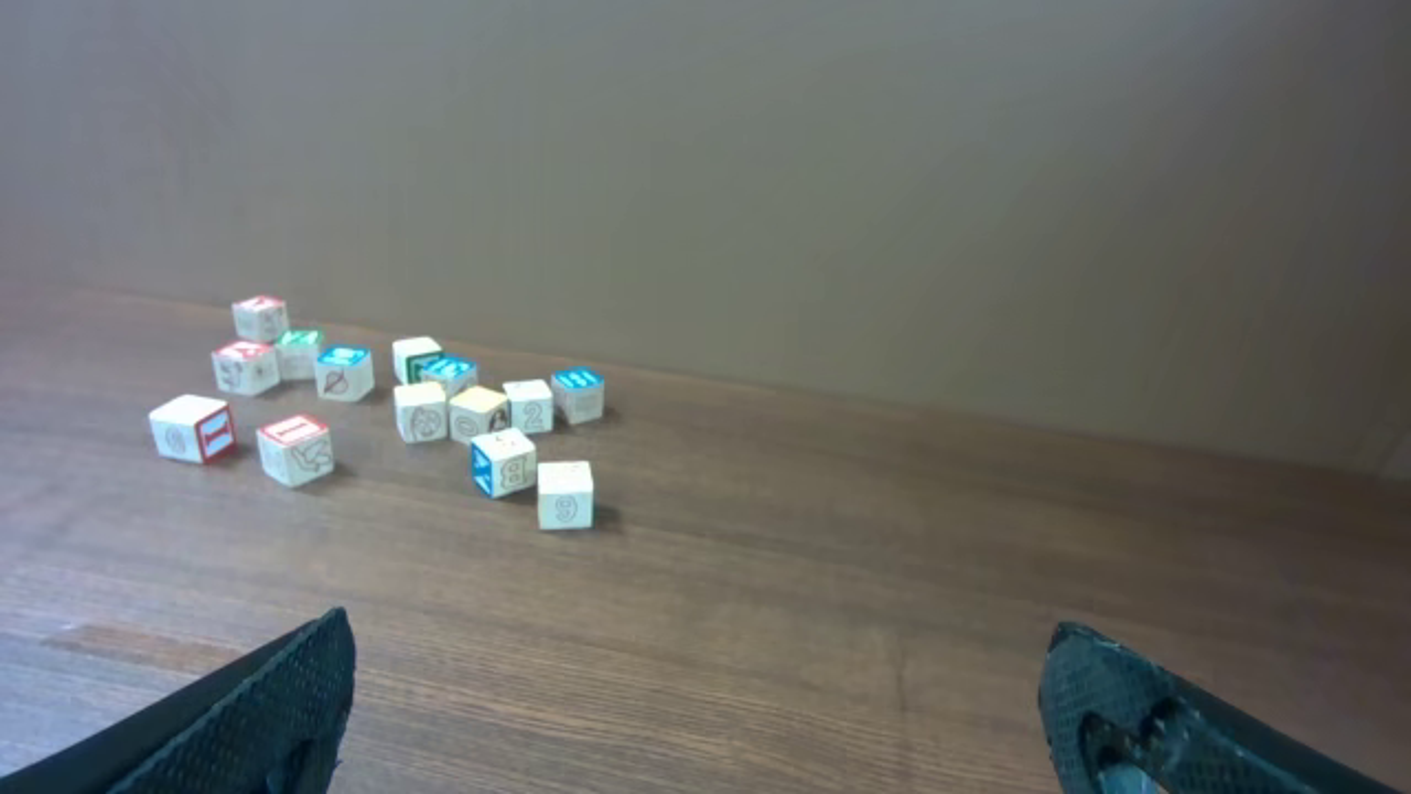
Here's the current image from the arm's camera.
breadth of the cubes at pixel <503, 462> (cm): 4.0
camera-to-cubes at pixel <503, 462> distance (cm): 43.0
